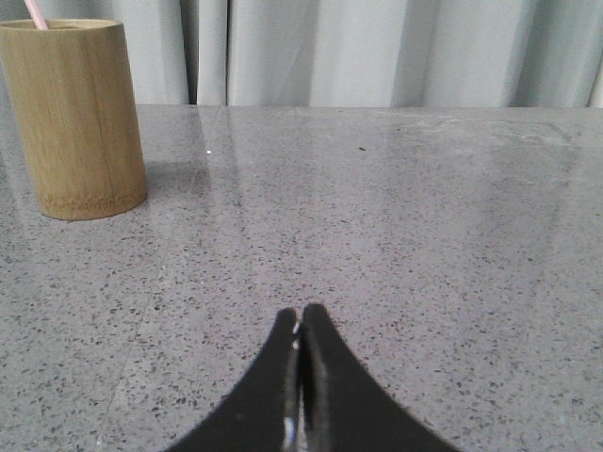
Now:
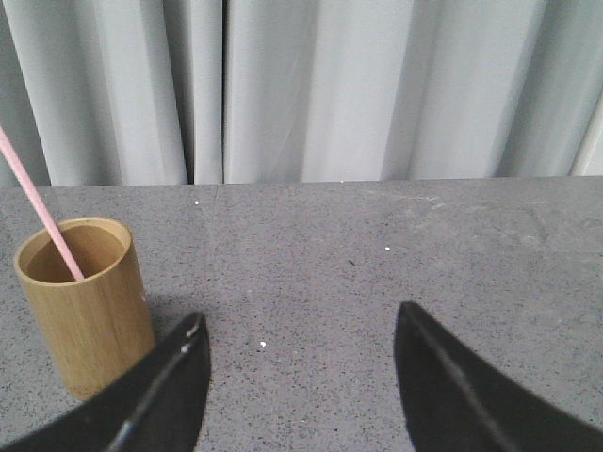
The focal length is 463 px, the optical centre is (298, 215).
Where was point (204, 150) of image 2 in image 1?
[208, 64]
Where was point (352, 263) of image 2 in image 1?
[363, 149]
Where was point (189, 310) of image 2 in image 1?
[185, 170]
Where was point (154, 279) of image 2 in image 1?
[149, 153]
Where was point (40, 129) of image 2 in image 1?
hidden
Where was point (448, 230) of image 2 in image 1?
[465, 133]
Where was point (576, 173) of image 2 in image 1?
[594, 106]
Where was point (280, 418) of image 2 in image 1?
[283, 235]
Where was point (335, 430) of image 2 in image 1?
[347, 245]
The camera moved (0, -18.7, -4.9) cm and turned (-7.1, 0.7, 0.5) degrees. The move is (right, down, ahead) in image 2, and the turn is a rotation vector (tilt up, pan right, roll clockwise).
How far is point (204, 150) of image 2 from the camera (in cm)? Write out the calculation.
Match in image 1: (208, 64)
Lens distortion: small
With the camera's turn undone = (208, 64) rotated by (7.1, -0.7, -0.5) degrees = (196, -2)
Shift in y = -2 - 150 = -152 px
Pixels from centre = -2 - 215 = -217 px
Depth = (focal length * move down - pixels from centre * move ahead) / shift = (463 * (-18.7) - (-217) * (-4.9)) / (-152) = (-8658.1 - 1063.3) / (-152) = -9721.4 / (-152) = 64.0 cm
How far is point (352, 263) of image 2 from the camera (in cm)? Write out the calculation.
Match in image 1: (363, 149)
Lens distortion: small
With the camera's turn undone = (363, 149) rotated by (7.1, -0.7, -0.5) degrees = (358, 89)
Shift in y = 89 - 263 = -174 px
Pixels from centre = 89 - 215 = -126 px
Depth = (focal length * move down - pixels from centre * move ahead) / shift = (463 * (-18.7) - (-126) * (-4.9)) / (-174) = (-8658.1 - 617.4) / (-174) = -9275.5 / (-174) = 53.3 cm
